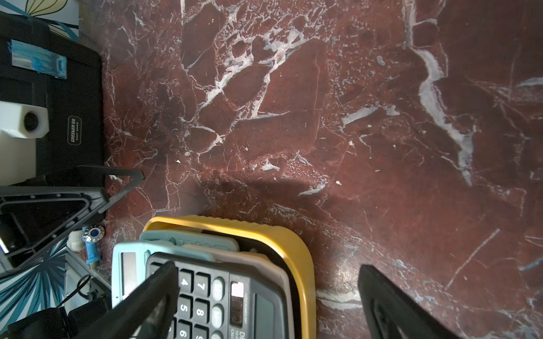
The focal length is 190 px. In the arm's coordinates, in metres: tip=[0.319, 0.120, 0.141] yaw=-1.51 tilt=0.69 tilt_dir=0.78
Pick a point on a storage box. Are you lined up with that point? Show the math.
Storage box: at (294, 249)
Where the gripper would land, going straight down: (324, 220)
Gap right in the image: about -0.018 m
Gap up in the image: about -0.018 m
Image right, in the arm's axes = (cos(yaw), sin(yaw)) = (cos(-1.51), sin(-1.51)) = (0.061, -0.998)
Image up, in the arm's axes = (-sin(yaw), cos(yaw)) = (0.998, 0.061)
Move = gap right * image right + gap up * image up = -0.018 * (0.061, -0.998) + (-0.018) * (0.998, 0.061) = (-0.019, 0.017) m
Target = tip + move = (0.319, 0.120) + (-0.019, 0.017) = (0.300, 0.137) m
Length of the move = sqrt((-0.019)^2 + 0.017^2) = 0.025 m
Lined up (within 0.02 m)? 0.025 >= 0.02, so no
